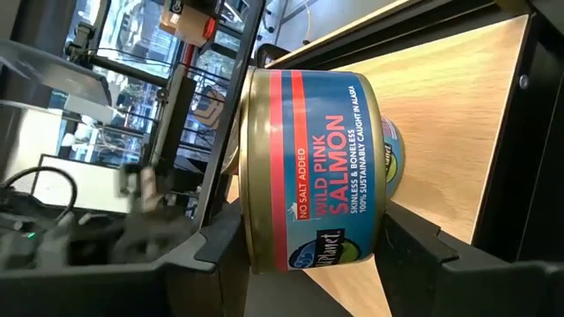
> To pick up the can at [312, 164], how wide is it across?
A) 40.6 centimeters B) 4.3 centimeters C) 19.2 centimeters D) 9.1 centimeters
B
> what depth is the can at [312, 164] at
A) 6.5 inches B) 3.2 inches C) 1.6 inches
B
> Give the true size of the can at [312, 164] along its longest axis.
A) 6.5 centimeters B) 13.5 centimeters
A
